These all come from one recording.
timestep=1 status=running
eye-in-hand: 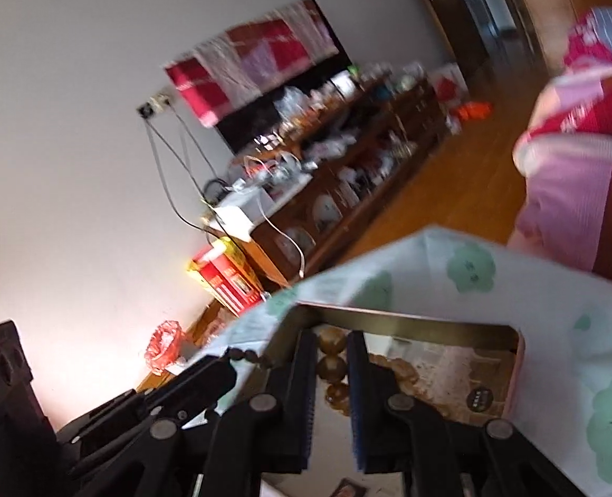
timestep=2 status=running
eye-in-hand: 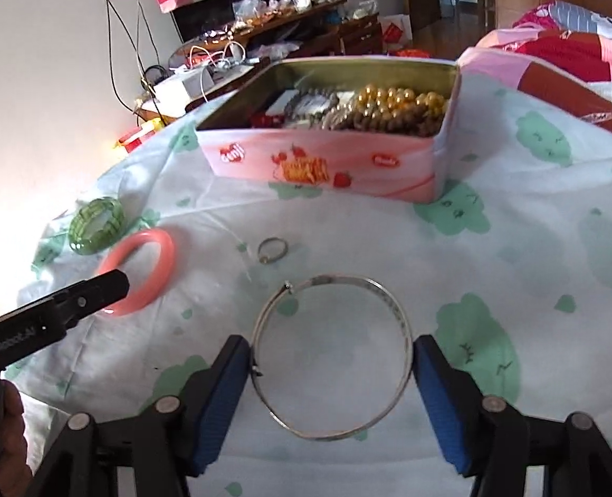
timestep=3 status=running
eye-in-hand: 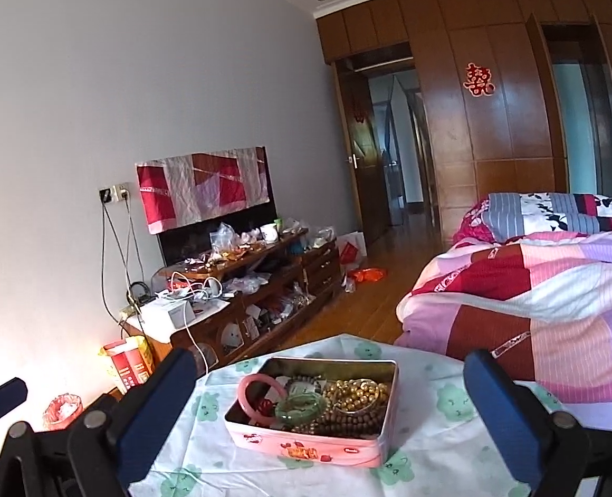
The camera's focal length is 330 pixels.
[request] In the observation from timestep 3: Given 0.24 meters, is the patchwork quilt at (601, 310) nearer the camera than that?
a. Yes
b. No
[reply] b. No
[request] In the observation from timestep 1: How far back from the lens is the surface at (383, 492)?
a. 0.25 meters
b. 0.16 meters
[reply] b. 0.16 meters
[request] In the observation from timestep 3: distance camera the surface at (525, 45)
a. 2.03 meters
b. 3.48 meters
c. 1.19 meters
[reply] a. 2.03 meters
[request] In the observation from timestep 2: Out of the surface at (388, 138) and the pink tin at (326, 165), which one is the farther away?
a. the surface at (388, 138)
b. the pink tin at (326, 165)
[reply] b. the pink tin at (326, 165)
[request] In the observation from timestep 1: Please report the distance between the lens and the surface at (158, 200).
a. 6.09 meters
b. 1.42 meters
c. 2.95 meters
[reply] b. 1.42 meters
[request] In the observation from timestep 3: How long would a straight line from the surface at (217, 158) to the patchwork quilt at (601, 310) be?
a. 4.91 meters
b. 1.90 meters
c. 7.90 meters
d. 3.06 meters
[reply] b. 1.90 meters
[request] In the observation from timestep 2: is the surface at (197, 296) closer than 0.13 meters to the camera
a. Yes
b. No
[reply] b. No
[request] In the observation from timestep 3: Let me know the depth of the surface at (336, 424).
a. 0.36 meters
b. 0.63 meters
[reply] a. 0.36 meters
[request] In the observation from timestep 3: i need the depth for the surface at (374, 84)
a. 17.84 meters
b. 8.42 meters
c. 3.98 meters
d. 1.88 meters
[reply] c. 3.98 meters
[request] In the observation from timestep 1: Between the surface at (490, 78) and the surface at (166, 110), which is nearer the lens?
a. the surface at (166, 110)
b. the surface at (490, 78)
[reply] a. the surface at (166, 110)
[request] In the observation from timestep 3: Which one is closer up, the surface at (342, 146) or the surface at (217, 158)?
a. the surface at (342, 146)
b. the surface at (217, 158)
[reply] b. the surface at (217, 158)
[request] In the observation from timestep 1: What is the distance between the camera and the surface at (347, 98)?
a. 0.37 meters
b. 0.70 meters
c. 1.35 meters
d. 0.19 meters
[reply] c. 1.35 meters
